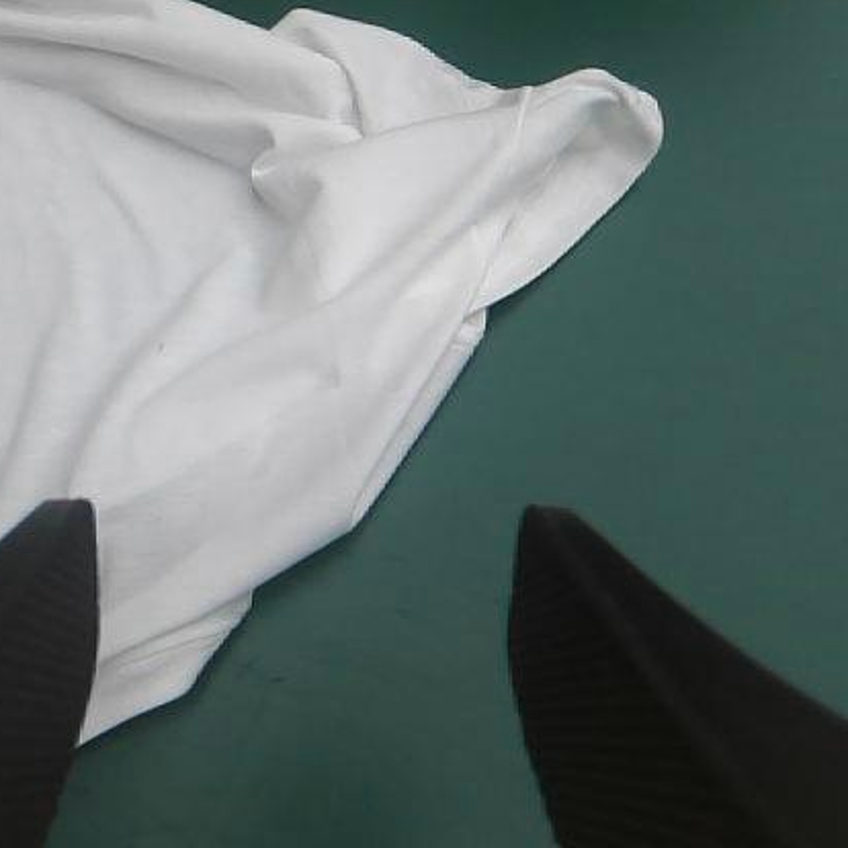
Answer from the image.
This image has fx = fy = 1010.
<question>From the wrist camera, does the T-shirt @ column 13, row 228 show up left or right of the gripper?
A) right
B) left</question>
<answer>B)</answer>
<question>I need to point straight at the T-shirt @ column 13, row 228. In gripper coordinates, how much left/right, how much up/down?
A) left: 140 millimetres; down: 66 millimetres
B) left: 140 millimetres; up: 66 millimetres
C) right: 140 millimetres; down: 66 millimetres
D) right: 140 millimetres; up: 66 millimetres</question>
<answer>A)</answer>
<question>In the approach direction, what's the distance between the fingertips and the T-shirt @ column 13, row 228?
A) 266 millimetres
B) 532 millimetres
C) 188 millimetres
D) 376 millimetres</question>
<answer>D)</answer>
